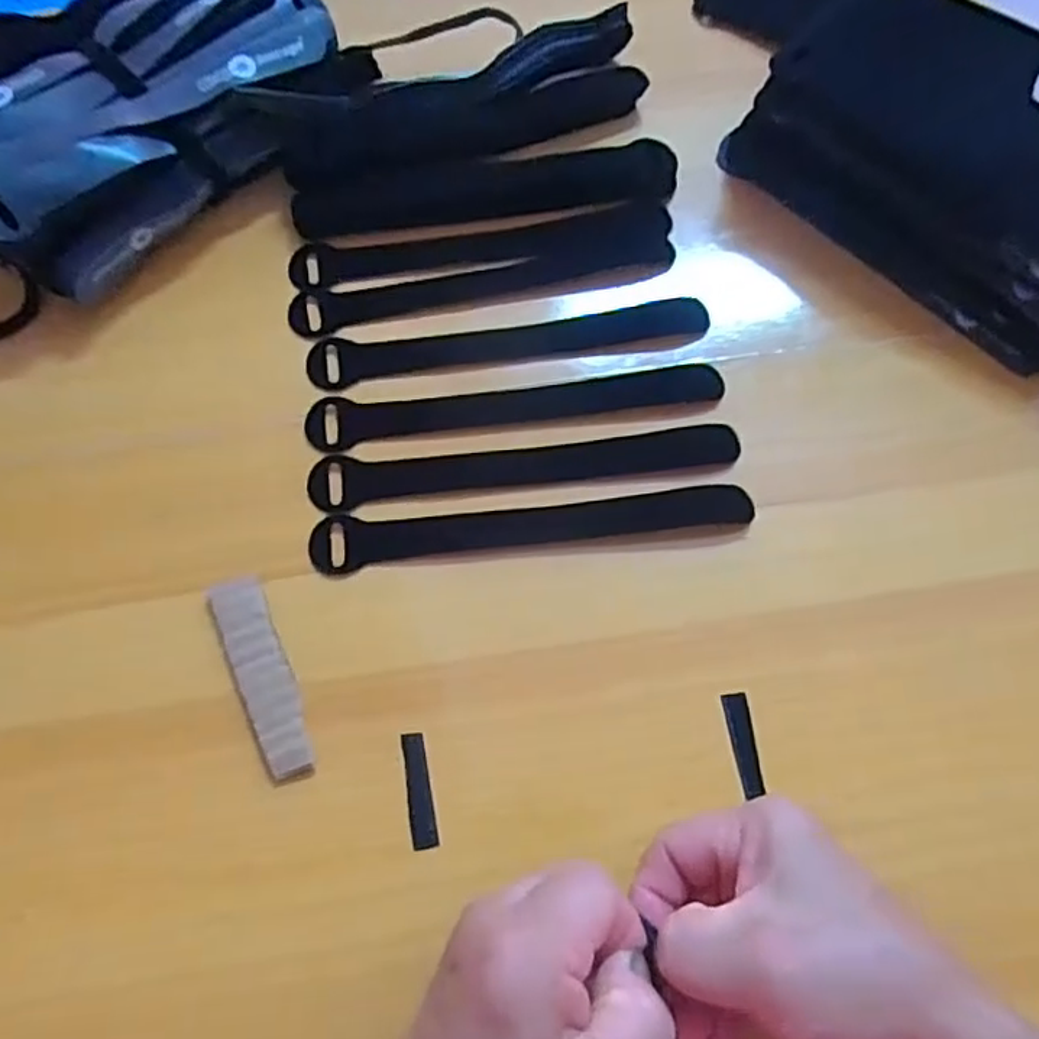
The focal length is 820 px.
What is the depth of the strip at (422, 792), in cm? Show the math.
Edge pixels: (410, 733), (427, 850)
Physical span ≈ 4.7 cm
Apparent span = √((427 - 410)² + (850 - 733)²) = 118 px
Depth = focal length · physical span / apparent span = 820 · 4.7 / 118 = 32.7 cm
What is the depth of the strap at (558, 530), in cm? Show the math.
Edge pixels: (307, 547), (753, 511)
Physical span ≈ 20.5 cm
Apparent span = √((753 - 307)² + (547 - 511)²) = 447 px
Depth = focal length · physical span / apparent span = 820 · 20.5 / 447 = 37.6 cm
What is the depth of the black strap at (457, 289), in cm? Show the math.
Edge pixels: (288, 318), (672, 243)
Physical span ≈ 20.0 cm
Apparent span = √((672 - 288)² + (318 - 243)²) = 391 px
Depth = focal length · physical span / apparent span = 820 · 20.0 / 391 = 41.9 cm
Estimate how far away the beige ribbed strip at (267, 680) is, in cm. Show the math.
Edge pixels: (229, 583), (298, 778)
Physical span ≈ 8.7 cm
Apparent span = √((298 - 229)² + (778 - 583)²) = 207 px
Depth = focal length · physical span / apparent span = 820 · 8.7 / 207 = 34.5 cm
